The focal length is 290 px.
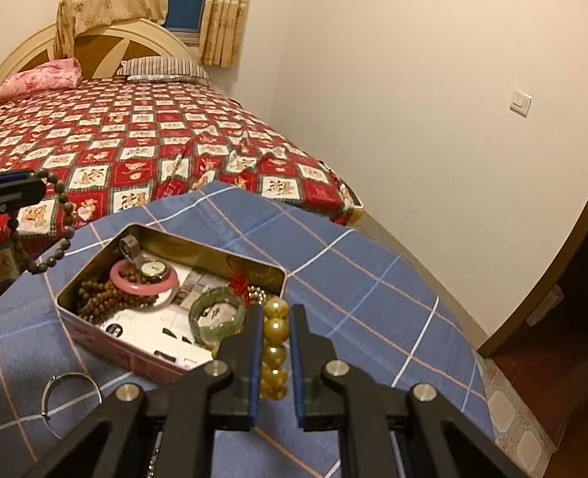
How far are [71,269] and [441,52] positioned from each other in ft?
5.30

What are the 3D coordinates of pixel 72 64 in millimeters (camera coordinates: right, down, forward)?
(-1462, -1198, 1223)

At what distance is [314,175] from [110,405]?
0.68 meters

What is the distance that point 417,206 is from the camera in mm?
1406

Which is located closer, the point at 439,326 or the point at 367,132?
the point at 439,326

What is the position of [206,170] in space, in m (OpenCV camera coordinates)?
(-0.174, -0.137, 0.541)

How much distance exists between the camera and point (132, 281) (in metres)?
0.27

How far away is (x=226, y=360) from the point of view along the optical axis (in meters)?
0.08

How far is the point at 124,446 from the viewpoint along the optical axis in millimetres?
43

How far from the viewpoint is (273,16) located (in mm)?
1933

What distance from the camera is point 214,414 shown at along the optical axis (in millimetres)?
62

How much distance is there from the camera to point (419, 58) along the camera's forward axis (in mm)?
1185

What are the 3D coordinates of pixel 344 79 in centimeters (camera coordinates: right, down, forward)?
(34.9, -105.2, 167.8)

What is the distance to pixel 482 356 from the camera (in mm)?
1114

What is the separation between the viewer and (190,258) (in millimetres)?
329

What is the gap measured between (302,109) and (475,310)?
1.85 m

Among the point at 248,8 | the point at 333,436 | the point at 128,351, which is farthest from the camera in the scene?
the point at 248,8

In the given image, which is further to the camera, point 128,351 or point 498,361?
point 498,361

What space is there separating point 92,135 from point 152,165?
0.33 m

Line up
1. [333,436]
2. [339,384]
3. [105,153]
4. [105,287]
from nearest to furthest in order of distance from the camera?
[339,384] < [333,436] < [105,287] < [105,153]

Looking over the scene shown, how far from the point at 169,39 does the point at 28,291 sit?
221.0 centimetres

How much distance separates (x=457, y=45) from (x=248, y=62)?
68.89 inches

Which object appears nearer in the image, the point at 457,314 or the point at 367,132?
the point at 457,314
